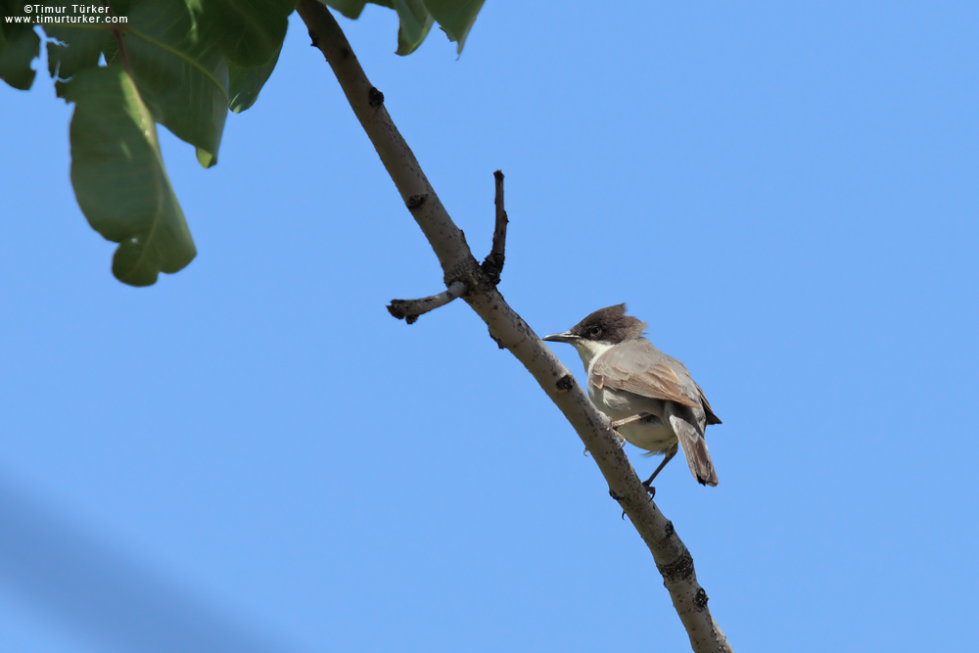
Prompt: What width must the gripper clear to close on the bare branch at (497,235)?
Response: 0.3 inches

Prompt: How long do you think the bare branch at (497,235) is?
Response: 2.6 inches

